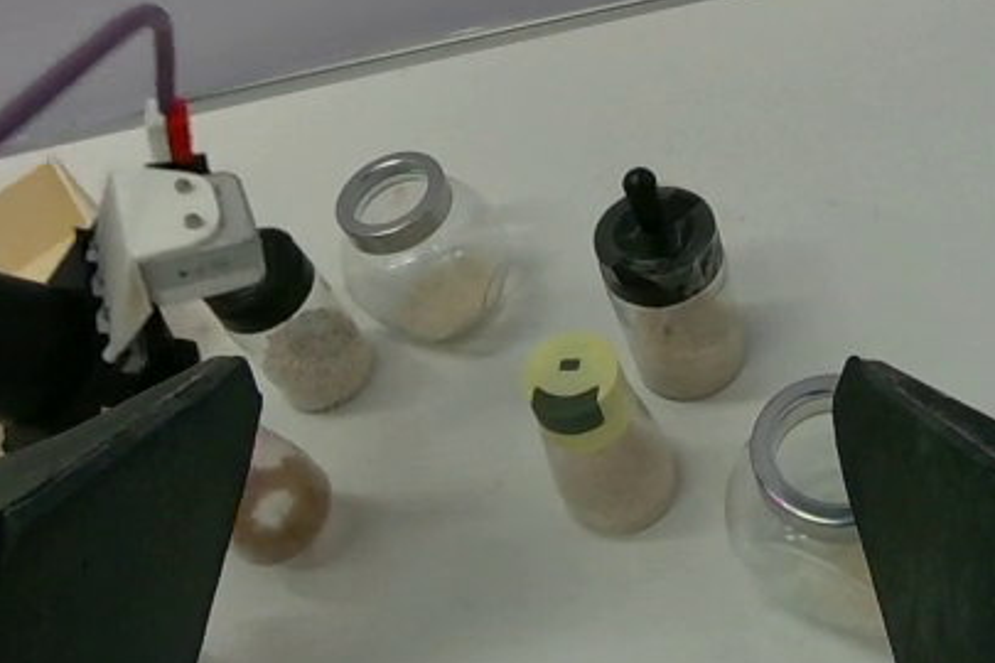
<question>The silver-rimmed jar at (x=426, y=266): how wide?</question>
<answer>~12.0cm</answer>
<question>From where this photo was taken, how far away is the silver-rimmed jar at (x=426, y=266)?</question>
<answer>~56.3cm</answer>
